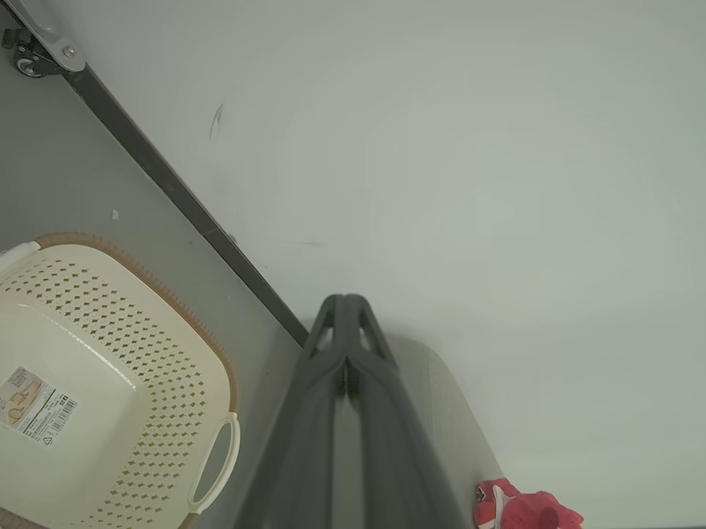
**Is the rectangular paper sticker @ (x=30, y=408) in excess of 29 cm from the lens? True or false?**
True.

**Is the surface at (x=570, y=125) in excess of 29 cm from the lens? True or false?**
True.

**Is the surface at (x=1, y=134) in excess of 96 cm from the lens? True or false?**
False.

